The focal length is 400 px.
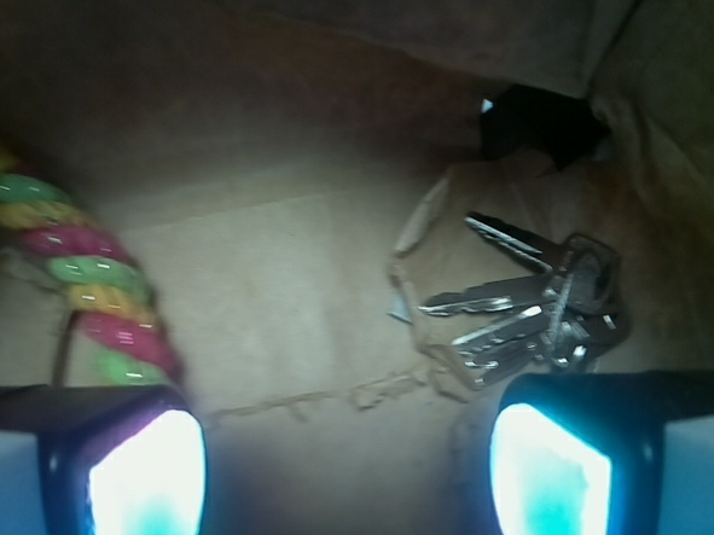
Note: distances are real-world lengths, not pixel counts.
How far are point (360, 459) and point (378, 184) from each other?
3.37 inches

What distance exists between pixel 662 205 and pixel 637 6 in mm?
62

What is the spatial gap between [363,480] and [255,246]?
0.07 meters

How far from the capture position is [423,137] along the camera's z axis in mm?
141

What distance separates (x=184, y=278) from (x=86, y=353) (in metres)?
0.03

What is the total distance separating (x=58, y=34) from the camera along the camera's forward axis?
8.2cm

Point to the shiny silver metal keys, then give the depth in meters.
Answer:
[537, 304], 0.126 meters

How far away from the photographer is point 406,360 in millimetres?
117

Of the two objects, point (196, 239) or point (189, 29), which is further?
point (196, 239)

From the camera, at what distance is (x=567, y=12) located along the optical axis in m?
0.07

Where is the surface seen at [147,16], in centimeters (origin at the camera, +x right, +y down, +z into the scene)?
(-5.0, -6.0, 8.9)

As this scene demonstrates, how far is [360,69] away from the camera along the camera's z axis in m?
0.12

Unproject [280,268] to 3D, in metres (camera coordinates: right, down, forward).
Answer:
(-0.023, 0.000, 0.121)

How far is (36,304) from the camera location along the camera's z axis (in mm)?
100

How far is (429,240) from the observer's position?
0.13 meters

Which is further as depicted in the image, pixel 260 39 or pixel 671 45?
pixel 260 39

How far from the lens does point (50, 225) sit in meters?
0.09
